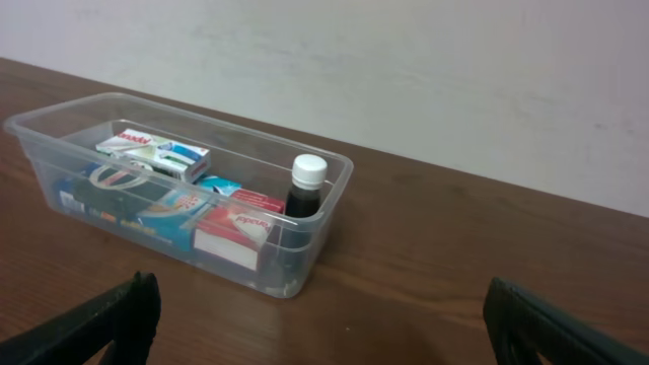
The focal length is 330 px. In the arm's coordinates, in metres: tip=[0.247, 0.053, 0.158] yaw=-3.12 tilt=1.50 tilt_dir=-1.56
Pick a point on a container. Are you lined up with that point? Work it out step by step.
Container: at (53, 152)
Where the gripper would land if it went straight down: below the image
Error right in the image ≈ -0.245 m
Error up in the image ≈ 0.209 m
Image right, in the arm's axes = (cos(yaw), sin(yaw)) = (cos(-3.12), sin(-3.12)) = (-1.000, -0.022)
Image up, in the arm's axes = (-sin(yaw), cos(yaw)) = (0.022, -1.000)
Move = error right × image right + error up × image up = -0.245 × (-1.000, -0.022) + 0.209 × (0.022, -1.000) = (0.250, -0.204) m
Target = tip + move = (0.247, 0.053) + (0.250, -0.204) = (0.497, -0.151) m
Distance to move = √(0.250² + (-0.204)²) = 0.323 m
Lined up (within 0.02 m)? 0.323 ≥ 0.02, so no
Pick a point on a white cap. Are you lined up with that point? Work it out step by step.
White cap: at (309, 163)
Where the gripper would land if it went straight down: below the image
Error right in the image ≈ -0.007 m
Error up in the image ≈ 0.190 m
Image right, in the arm's axes = (cos(yaw), sin(yaw)) = (cos(-3.12), sin(-3.12)) = (-1.000, -0.022)
Image up, in the arm's axes = (-sin(yaw), cos(yaw)) = (0.022, -1.000)
Move = error right × image right + error up × image up = -0.007 × (-1.000, -0.022) + 0.190 × (0.022, -1.000) = (0.011, -0.190) m
Target = tip + move = (0.247, 0.053) + (0.011, -0.190) = (0.258, -0.137) m
Distance to move = √(0.011² + (-0.190)²) = 0.190 m
Lined up (within 0.02 m)? 0.190 ≥ 0.02, so no
